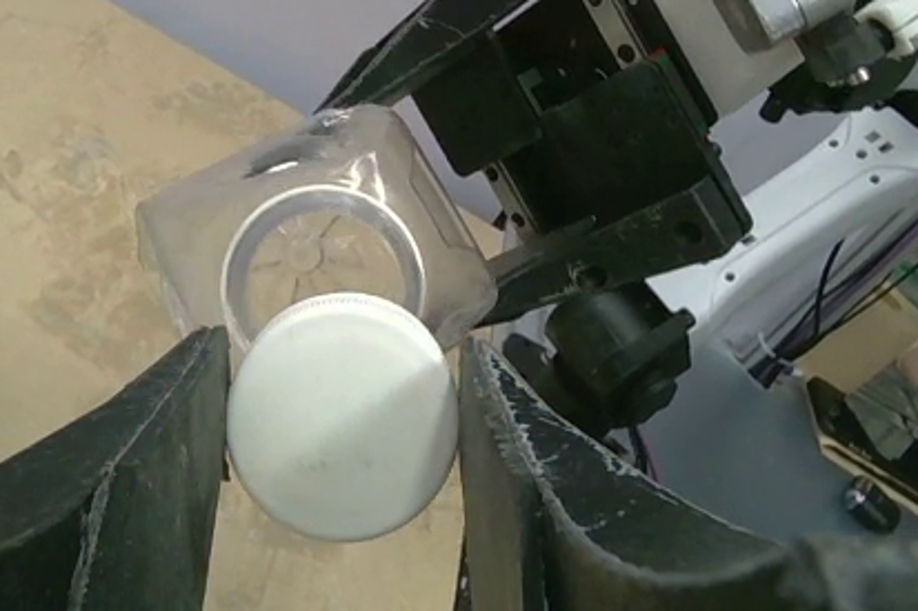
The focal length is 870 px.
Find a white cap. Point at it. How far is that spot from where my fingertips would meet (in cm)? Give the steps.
Where the fingertips would meet: pixel (341, 357), depth: about 14.8 cm
White cap: pixel (343, 423), depth: about 13.4 cm
Ahead = object depth - fingertip depth = 13.4 - 14.8 = -1.4 cm
Right of the fingertips: about 0.1 cm
Down from the fingertips: about 0.8 cm
Straight-line distance = sqrt(ahead^2 + right^2 + down^2) = sqrt((-1.4)^2 + 0.1^2 + 0.8^2) = 1.6 cm
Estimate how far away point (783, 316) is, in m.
0.847
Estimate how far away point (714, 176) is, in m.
0.254
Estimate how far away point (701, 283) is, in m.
0.539
